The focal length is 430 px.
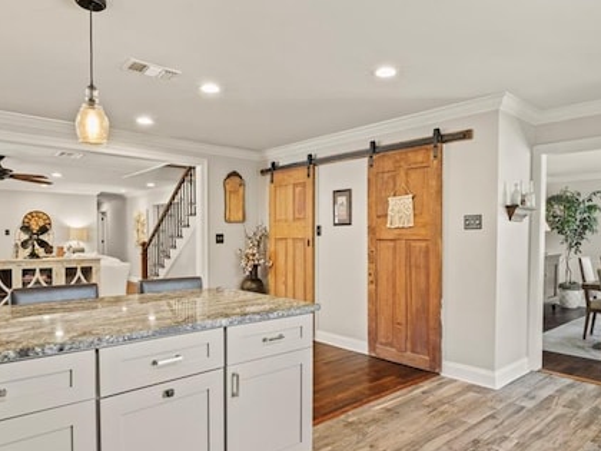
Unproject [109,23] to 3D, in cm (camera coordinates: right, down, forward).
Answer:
(-102, -107, 233)

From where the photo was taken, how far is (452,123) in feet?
12.8

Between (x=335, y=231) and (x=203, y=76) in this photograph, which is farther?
(x=335, y=231)

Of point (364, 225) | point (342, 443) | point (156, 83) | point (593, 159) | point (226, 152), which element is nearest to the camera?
point (342, 443)

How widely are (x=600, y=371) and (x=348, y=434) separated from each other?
280 cm

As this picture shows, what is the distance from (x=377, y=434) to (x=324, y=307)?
241 centimetres

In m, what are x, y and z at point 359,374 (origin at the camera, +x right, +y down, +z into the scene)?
(0.56, 1.40, 4.02)

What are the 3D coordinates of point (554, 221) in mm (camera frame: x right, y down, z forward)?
(4468, -70, 7493)

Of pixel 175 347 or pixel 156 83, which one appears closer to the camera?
pixel 175 347

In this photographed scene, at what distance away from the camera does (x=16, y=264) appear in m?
6.54

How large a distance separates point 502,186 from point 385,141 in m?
1.29

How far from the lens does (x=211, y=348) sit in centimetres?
200

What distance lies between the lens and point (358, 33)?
2.44 m

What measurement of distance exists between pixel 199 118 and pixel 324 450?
312 centimetres

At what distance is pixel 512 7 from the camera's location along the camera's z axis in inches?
84.8

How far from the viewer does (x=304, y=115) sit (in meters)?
4.14

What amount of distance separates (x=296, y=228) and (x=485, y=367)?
8.87 ft

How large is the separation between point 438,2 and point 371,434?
8.49ft

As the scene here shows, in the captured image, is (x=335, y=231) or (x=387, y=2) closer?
(x=387, y=2)

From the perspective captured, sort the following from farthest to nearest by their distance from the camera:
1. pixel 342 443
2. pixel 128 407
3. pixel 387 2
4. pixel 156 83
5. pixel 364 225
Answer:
pixel 364 225 → pixel 156 83 → pixel 342 443 → pixel 387 2 → pixel 128 407

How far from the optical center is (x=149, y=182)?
9.80 metres

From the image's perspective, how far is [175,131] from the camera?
4.74m

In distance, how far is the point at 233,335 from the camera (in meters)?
2.08
